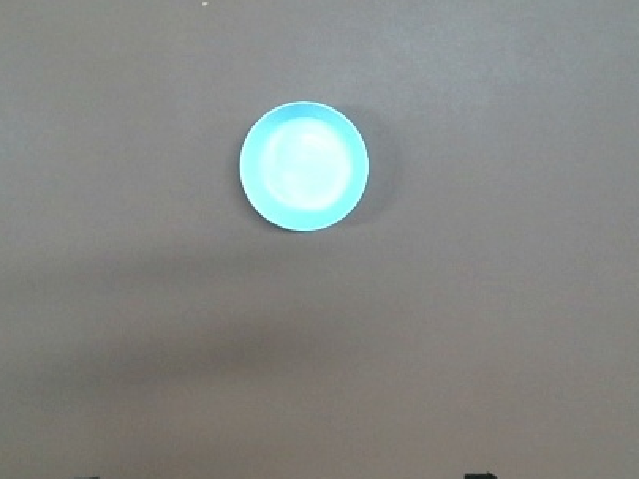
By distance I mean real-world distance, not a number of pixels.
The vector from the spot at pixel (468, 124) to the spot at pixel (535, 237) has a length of 13.3cm.
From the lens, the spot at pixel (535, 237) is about 61.5cm away.
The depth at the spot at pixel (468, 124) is 59.9cm.
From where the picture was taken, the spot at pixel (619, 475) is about 65.5cm away.
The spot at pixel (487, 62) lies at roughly 58.9cm from the camera.
